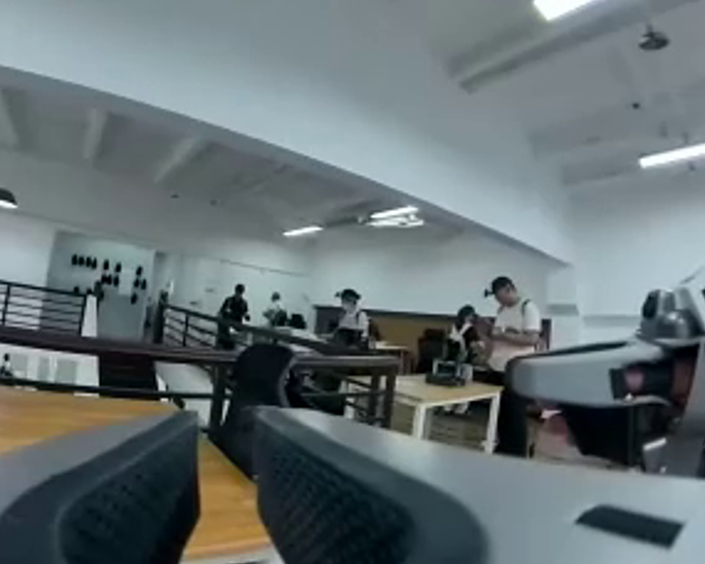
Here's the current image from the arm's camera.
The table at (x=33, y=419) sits 0.89m from the camera.
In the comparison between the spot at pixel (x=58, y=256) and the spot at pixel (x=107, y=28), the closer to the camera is the spot at pixel (x=107, y=28).
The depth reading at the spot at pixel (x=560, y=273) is 5.55m.
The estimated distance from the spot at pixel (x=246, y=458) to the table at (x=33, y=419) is 0.71m.
